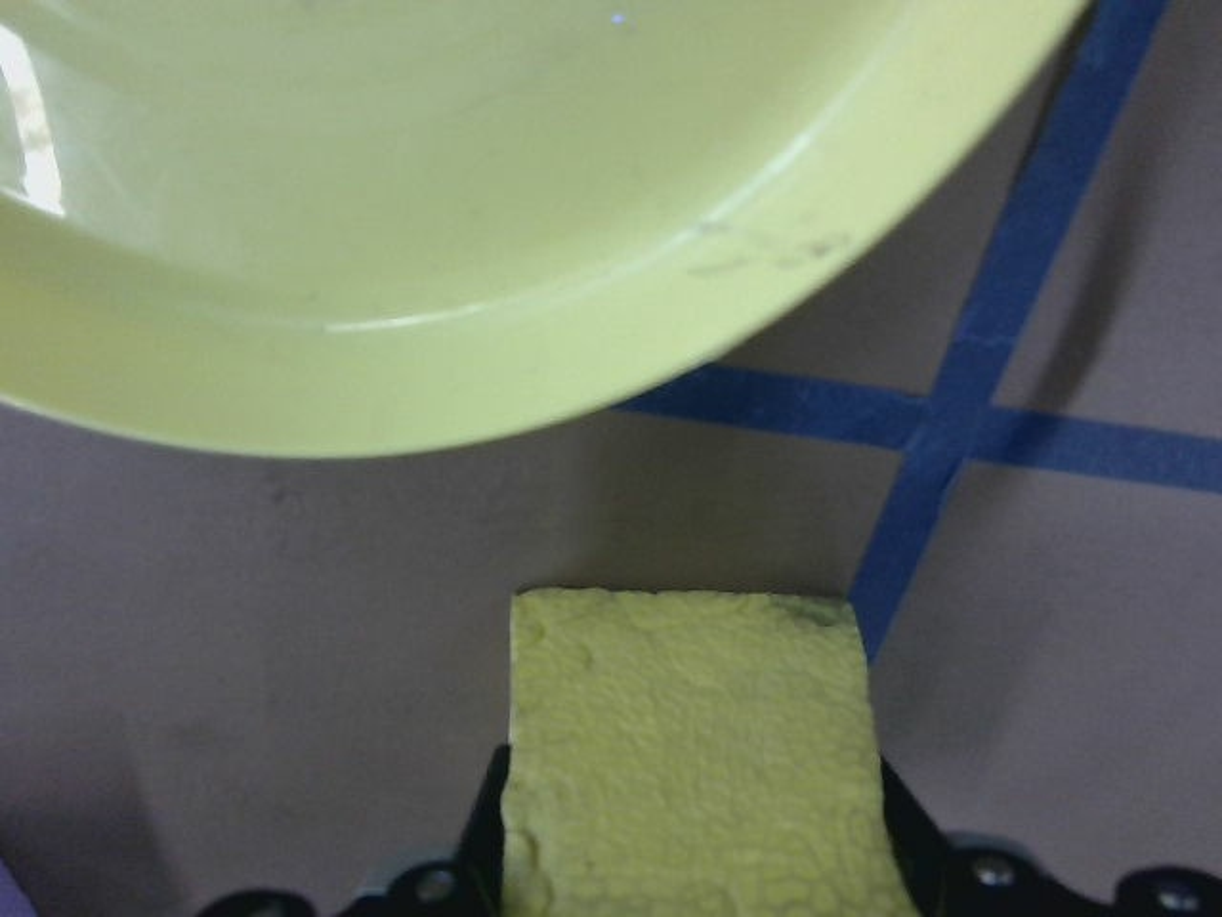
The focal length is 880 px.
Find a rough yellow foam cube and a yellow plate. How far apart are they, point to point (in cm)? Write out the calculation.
Rough yellow foam cube: pixel (694, 772), depth ≈ 11.9 cm
Yellow plate: pixel (308, 228), depth ≈ 11.4 cm
Gap across the image ≈ 8.8 cm
Depth gap = 11.9 - 11.4 = 0.5 cm
Total distance = √(gap across the image² + depth gap²) = √(8.8² + 0.5²) = 8.8 cm
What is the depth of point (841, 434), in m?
0.14
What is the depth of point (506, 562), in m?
0.15
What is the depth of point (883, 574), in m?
0.15
